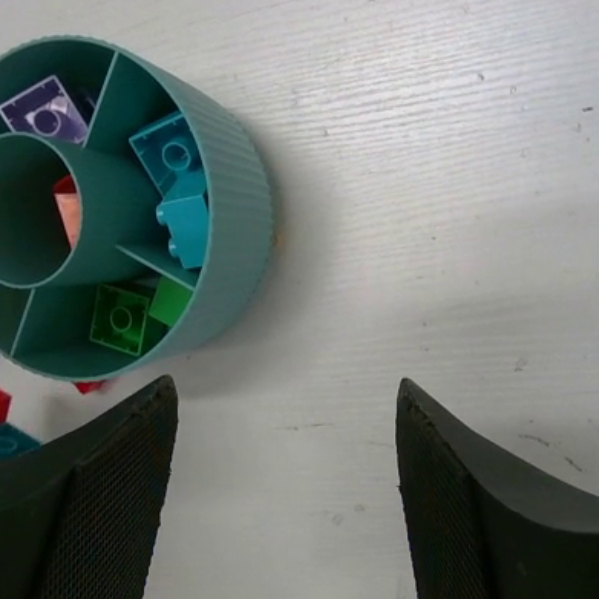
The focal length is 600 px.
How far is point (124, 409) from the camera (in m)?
0.12
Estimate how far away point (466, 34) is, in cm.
29.0
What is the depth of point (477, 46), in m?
0.29
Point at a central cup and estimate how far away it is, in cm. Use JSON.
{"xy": [11, 227], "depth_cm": 26.6}
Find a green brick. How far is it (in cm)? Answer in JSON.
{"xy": [172, 296], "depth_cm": 28.9}
